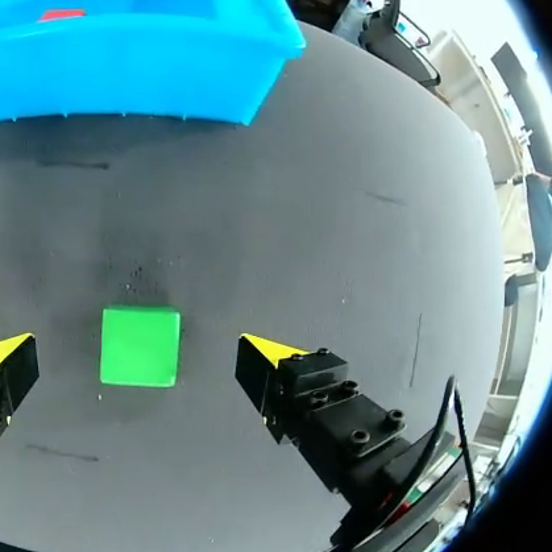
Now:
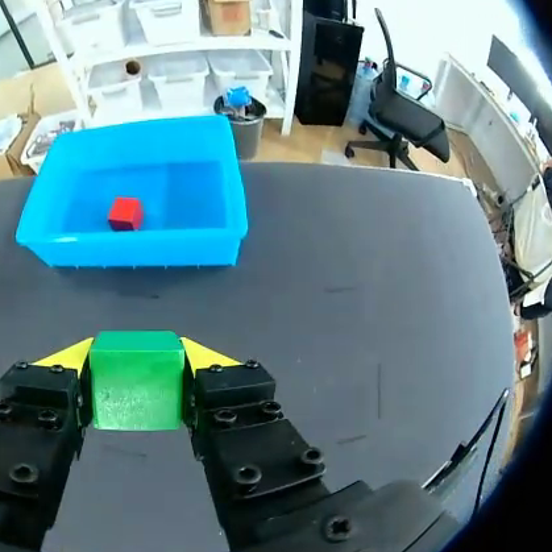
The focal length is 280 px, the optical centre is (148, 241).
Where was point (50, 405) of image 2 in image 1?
on the gripper
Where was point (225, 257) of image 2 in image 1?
[238, 108]
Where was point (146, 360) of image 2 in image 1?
moved
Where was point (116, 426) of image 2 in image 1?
moved
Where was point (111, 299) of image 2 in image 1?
[20, 172]
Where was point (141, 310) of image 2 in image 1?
[74, 189]
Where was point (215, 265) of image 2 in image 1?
[215, 120]
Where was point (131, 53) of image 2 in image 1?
out of view
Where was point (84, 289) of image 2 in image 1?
out of view
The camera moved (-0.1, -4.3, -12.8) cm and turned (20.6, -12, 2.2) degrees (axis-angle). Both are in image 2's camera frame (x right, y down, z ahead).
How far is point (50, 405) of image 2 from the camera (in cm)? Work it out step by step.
Match in image 1: it moves with the camera, so can't triangulate
Estimated depth ~ 6.9 cm
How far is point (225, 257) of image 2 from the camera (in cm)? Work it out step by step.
Match in image 1: (238, 108)
Lens distortion: too large to triangulate
Estimated depth ~ 26.2 cm
